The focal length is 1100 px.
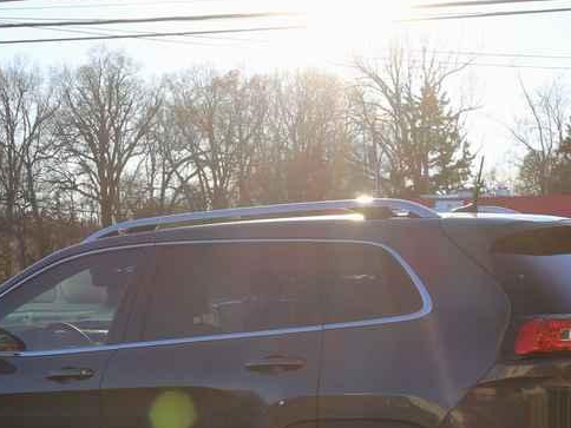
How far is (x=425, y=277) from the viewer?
481cm

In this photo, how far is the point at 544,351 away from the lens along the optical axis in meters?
4.50

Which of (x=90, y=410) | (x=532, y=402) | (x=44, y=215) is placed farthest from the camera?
(x=44, y=215)

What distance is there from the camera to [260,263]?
17.4ft

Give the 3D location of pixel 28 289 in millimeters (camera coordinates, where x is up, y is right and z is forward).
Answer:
(-415, -1412, 6007)

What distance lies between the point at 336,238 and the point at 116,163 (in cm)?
6910

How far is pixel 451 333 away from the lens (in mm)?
4624

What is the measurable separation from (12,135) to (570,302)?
236ft

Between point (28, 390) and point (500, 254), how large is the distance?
8.28 feet

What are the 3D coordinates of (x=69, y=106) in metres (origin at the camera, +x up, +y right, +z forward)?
(7.20, -14.53, 73.89)

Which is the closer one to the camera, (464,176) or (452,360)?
(452,360)

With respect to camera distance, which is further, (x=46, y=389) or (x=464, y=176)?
(x=464, y=176)

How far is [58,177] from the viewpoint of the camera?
237ft

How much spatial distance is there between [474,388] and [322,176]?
65274mm

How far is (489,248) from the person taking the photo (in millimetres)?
4817

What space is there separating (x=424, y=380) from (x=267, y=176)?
68331 millimetres

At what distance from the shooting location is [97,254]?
19.3 feet

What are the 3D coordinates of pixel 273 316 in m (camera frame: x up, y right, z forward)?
(-0.48, -0.06, 5.14)

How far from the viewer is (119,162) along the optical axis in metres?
73.3

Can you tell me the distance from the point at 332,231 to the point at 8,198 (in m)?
68.2

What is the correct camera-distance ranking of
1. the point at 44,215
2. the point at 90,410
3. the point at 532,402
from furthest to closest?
the point at 44,215 > the point at 90,410 > the point at 532,402

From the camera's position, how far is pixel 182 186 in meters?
74.6
